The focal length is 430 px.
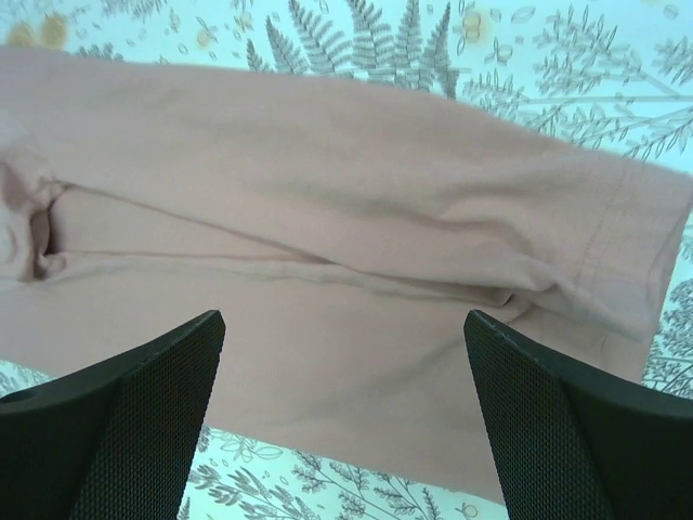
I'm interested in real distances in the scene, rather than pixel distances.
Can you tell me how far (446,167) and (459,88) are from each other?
41 millimetres

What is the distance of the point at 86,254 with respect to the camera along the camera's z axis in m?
0.333

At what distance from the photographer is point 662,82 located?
190mm

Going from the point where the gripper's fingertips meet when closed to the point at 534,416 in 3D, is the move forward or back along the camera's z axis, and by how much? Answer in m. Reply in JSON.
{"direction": "back", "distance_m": 0.056}

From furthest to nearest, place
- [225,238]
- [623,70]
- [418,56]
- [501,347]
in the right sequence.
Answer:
[225,238], [418,56], [623,70], [501,347]

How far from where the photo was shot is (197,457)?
310 mm

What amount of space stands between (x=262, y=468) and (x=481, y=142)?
0.249m

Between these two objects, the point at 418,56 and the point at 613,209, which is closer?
the point at 613,209

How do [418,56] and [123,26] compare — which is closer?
[418,56]

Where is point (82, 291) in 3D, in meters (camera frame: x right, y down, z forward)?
(-0.212, 0.022, 0.338)

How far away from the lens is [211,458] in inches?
11.97

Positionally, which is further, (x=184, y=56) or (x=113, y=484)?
(x=184, y=56)

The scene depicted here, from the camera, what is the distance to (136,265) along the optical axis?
0.313m

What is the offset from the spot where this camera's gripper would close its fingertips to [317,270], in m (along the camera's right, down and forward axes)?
(-0.016, -0.016, 0.110)

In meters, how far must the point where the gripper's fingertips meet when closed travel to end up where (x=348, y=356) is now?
0.114

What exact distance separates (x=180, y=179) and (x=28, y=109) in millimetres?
170

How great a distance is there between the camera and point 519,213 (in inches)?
8.49

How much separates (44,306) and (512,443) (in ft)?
1.279

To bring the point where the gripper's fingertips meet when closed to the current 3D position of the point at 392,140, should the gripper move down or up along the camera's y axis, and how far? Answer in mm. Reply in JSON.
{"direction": "up", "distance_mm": 88}

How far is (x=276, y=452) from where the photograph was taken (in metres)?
0.283

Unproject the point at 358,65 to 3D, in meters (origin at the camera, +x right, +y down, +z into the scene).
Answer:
(0.007, -0.113, 0.241)

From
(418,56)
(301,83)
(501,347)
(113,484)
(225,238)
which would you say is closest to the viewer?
(113,484)

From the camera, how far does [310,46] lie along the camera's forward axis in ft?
0.822

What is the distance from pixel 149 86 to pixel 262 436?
25.4cm

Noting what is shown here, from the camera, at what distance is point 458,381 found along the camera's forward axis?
23.4 cm

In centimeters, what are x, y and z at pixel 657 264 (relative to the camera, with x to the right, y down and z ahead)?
(14.5, 0.0, 19.6)

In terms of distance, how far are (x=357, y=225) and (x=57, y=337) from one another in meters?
0.284
